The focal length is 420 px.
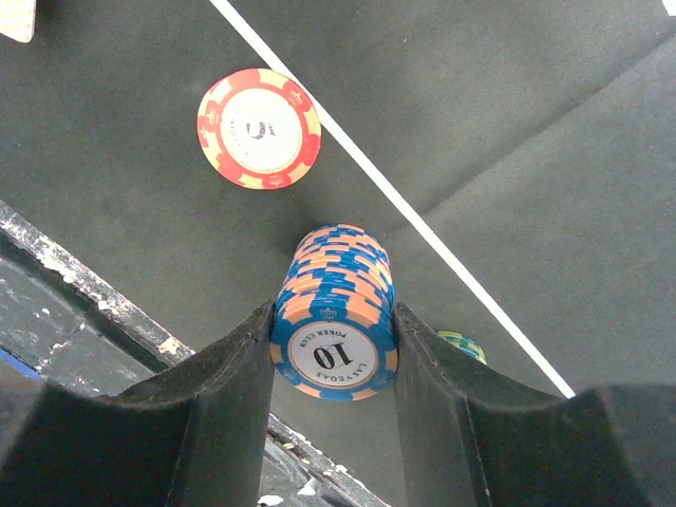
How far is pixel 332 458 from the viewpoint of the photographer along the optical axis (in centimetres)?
24.2

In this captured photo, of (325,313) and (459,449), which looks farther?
(325,313)

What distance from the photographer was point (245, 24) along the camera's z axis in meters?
0.132

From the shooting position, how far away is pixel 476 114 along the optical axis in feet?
0.448

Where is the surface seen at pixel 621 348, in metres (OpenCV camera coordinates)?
(0.122, 0.039, 0.176)

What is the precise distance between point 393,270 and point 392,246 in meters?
0.011

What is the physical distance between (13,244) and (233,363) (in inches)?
7.20

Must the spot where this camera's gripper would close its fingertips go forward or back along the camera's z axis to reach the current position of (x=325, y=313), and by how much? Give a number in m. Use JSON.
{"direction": "back", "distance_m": 0.030}

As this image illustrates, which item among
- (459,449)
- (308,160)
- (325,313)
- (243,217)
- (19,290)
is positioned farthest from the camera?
(19,290)

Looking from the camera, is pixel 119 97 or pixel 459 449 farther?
pixel 119 97

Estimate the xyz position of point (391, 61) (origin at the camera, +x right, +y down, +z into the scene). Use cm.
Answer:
(1.7, -6.3, 13.2)

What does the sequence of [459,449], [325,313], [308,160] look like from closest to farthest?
[459,449] → [325,313] → [308,160]

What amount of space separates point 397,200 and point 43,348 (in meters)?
0.216

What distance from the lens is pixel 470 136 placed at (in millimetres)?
140

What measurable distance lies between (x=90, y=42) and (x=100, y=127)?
1.15 inches

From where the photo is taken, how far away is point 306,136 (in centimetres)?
13.8

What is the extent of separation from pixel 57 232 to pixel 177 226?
0.059 m

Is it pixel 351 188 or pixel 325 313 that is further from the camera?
pixel 351 188

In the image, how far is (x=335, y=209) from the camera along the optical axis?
0.527 feet

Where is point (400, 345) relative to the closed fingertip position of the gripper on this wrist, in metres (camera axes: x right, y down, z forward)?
(0.020, 0.007, -0.024)

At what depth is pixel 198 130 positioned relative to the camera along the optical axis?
143mm

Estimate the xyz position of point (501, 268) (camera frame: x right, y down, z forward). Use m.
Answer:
(0.065, 0.004, 0.164)

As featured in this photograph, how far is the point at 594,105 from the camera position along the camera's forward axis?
13.0 cm

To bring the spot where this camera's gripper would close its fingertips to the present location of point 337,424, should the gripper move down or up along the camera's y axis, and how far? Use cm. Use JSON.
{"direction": "down", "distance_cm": 7.1}

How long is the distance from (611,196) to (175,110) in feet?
0.519

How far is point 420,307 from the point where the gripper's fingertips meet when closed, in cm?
4.8

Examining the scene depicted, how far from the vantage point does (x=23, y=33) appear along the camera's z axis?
12.6cm
